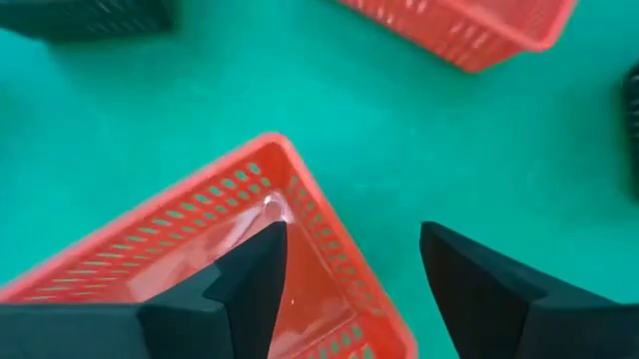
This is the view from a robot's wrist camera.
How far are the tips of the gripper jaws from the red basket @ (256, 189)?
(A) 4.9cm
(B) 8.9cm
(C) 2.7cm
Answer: B
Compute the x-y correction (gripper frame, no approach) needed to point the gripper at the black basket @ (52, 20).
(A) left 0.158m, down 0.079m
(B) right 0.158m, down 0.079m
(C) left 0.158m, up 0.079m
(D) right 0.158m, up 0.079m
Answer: C
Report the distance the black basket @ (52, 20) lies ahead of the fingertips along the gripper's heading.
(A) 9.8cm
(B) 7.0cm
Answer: A
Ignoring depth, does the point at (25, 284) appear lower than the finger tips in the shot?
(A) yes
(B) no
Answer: A
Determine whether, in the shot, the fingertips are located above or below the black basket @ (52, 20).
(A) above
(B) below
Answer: B
